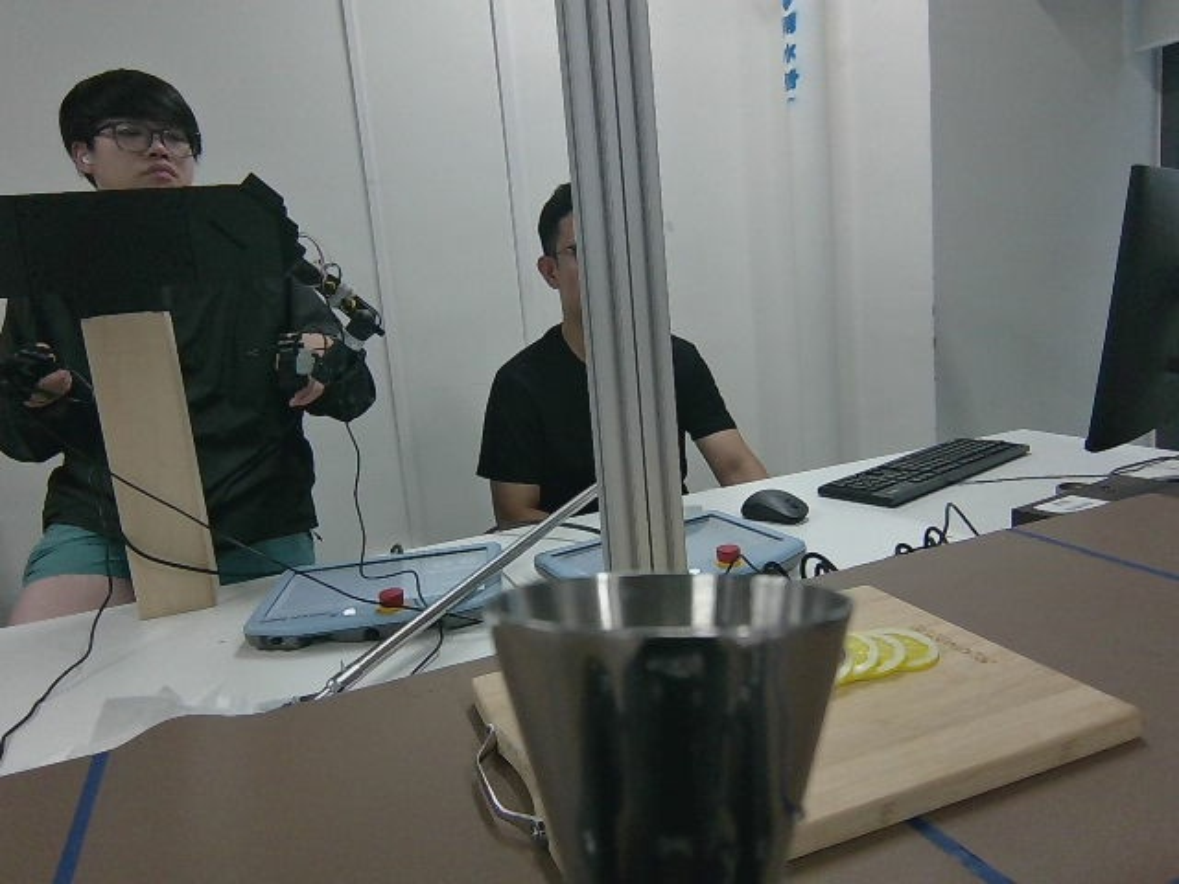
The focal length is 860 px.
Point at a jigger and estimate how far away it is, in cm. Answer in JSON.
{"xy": [669, 691], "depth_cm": 9.7}
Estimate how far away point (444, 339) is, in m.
2.54
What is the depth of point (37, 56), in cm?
206.7
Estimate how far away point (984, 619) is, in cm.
64.9
